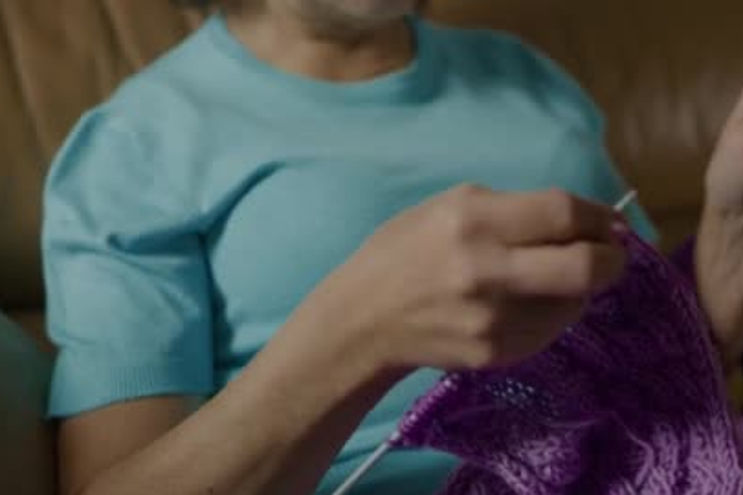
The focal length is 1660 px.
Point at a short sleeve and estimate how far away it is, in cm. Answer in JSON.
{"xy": [123, 275], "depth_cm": 110.3}
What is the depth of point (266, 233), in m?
1.13
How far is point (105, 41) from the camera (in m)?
1.41
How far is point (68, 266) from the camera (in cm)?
111.9
